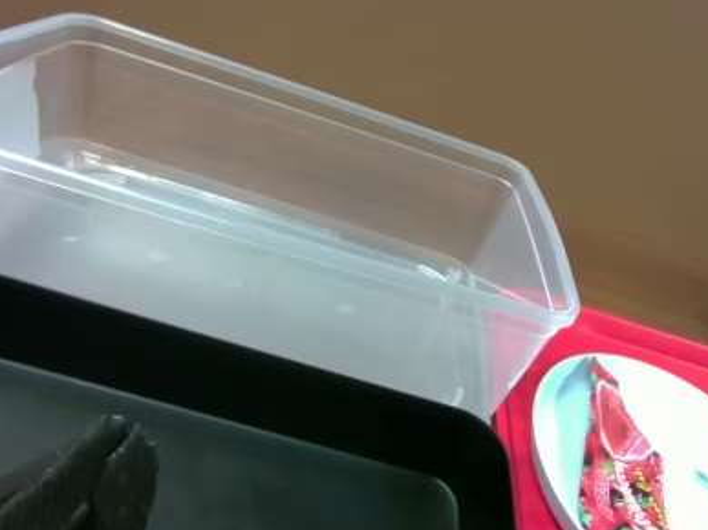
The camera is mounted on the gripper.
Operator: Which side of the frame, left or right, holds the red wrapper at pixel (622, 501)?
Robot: right
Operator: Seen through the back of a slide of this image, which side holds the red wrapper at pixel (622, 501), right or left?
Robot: left
